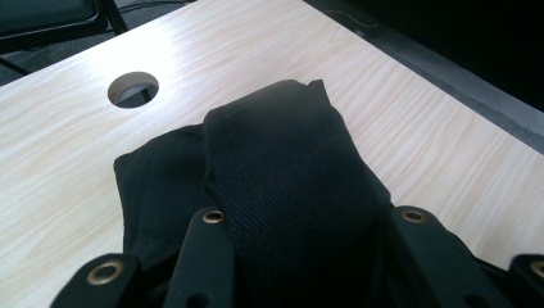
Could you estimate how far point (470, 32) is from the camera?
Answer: The camera is 999 mm from point (470, 32).
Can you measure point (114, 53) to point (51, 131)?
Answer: Roughly 108 mm.
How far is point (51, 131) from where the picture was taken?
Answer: Approximately 250 mm.
